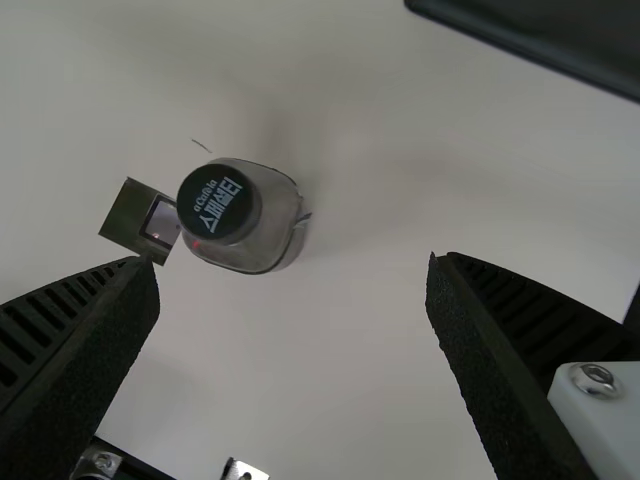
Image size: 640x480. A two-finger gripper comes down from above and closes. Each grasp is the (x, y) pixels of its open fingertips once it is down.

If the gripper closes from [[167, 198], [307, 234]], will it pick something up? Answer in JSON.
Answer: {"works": true}

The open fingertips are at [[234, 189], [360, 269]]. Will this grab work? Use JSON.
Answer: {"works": false, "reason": "finger_hits_object"}

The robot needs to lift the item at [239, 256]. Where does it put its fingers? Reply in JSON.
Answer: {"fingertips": [[207, 270], [259, 158]]}

